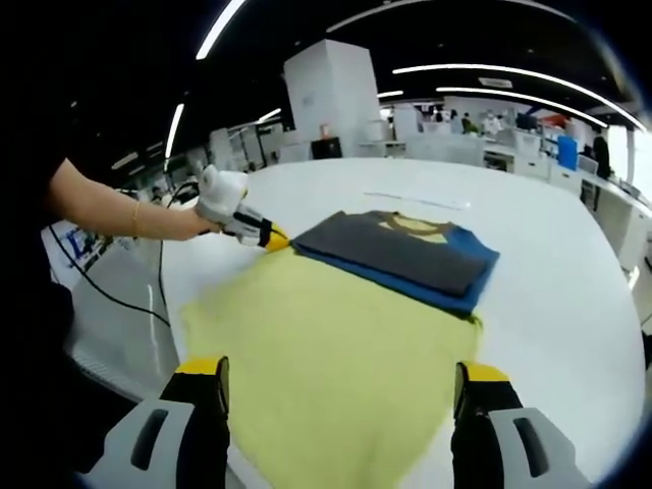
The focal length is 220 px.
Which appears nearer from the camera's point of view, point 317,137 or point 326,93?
point 326,93

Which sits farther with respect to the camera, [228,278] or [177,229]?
[228,278]

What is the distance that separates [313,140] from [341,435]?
3560 millimetres

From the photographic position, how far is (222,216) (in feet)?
0.961

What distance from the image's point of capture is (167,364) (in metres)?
0.201

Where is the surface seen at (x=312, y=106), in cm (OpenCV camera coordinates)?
(-38.1, -240.2, 271.7)

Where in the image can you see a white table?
(571, 306)

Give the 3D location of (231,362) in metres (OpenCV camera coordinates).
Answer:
(-0.120, 0.116, 0.209)

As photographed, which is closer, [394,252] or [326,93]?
[394,252]

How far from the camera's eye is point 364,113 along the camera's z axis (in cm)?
279.4

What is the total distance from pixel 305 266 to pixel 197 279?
0.238m

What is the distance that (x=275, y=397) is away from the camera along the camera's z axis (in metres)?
0.170

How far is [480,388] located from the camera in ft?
0.214

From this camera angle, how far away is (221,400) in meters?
0.069

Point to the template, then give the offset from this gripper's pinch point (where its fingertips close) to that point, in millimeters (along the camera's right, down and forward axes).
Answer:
[392, 253], offset (74, -68, 195)

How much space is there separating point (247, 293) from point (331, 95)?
3254mm

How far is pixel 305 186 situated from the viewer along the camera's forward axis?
0.780 meters

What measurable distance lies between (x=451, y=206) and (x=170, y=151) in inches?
227.31

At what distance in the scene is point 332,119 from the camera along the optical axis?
2659mm
